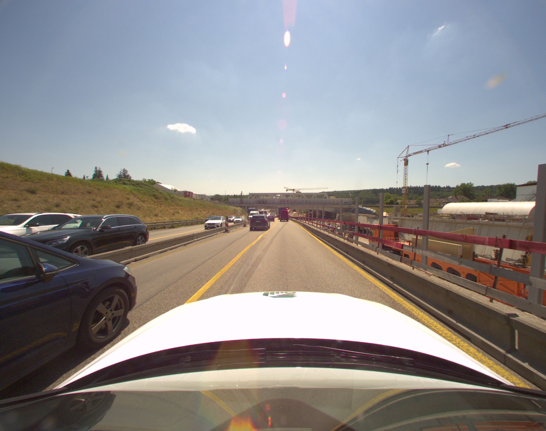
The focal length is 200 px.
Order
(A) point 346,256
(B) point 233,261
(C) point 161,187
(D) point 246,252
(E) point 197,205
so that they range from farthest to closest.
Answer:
(C) point 161,187 > (E) point 197,205 > (D) point 246,252 > (A) point 346,256 > (B) point 233,261

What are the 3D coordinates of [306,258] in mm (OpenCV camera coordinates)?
(1029, 1523, 7071)

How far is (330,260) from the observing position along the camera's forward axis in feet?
22.5

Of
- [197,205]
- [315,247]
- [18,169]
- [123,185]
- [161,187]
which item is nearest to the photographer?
[315,247]

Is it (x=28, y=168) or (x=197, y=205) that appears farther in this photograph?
(x=197, y=205)

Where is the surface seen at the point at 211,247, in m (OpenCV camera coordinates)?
(-3.11, 1.55, 9.73)

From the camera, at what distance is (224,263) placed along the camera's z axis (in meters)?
6.42

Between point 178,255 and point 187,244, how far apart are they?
10.8ft

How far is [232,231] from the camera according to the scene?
65.2 feet

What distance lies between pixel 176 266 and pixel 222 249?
3123 millimetres

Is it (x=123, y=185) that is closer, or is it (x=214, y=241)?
(x=214, y=241)

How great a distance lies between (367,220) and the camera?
65959mm

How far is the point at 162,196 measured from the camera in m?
41.6

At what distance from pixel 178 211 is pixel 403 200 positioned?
71.7 m

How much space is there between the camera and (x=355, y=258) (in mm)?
6433

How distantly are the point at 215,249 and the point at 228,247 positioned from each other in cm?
71

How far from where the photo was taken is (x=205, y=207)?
187 ft

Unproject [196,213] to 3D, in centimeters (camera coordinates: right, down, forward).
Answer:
(-1862, -21, 4726)

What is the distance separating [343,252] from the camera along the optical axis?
7.63 metres

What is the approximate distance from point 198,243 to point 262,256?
5084 mm

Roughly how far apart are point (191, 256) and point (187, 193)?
66.8m

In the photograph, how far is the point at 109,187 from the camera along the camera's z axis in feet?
98.0

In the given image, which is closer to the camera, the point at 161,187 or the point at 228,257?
the point at 228,257
